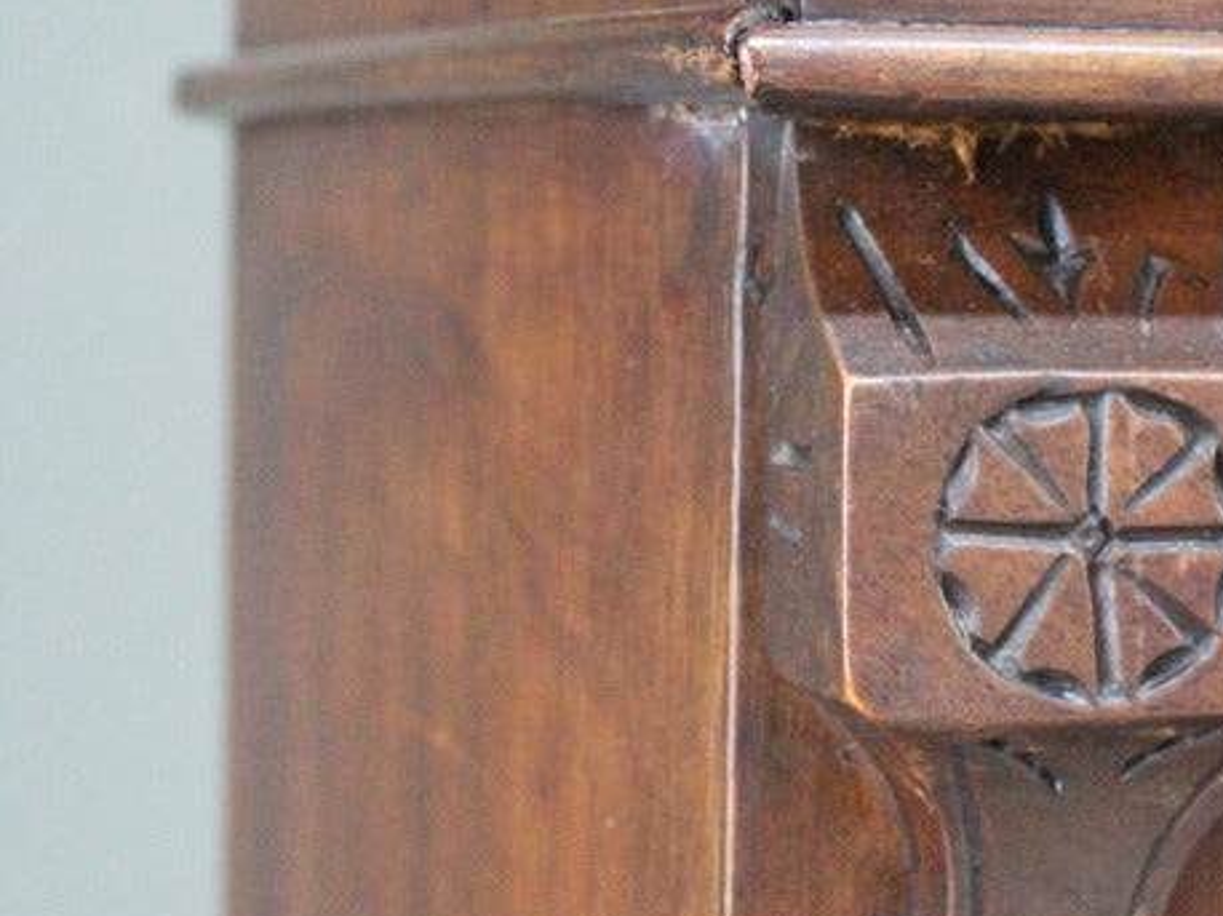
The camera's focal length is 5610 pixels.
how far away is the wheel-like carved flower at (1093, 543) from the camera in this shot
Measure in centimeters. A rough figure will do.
59cm.
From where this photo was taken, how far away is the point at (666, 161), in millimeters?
631mm.
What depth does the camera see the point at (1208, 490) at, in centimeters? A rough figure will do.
59cm.
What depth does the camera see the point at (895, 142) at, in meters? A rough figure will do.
0.60m.
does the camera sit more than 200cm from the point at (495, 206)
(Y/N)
N.
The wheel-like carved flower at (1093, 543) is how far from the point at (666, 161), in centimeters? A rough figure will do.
8cm.
